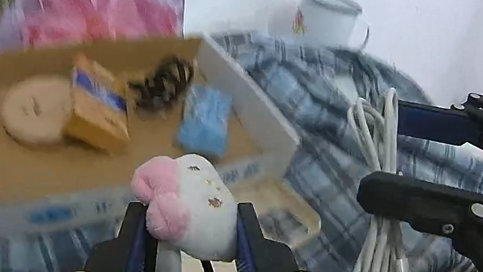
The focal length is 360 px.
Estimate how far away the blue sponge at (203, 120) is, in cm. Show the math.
Physical size ≈ 3.9 cm
Endpoints: (182, 115), (227, 127)
Size in the image = sqrt((227 - 182)^2 + (127 - 115)^2) = 47 px
Depth = focal length * physical size / size in the image = 360 * 3.9 / 47 = 29.9 cm
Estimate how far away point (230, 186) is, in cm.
26.4
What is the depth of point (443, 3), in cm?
84.1
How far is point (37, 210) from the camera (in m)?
0.20
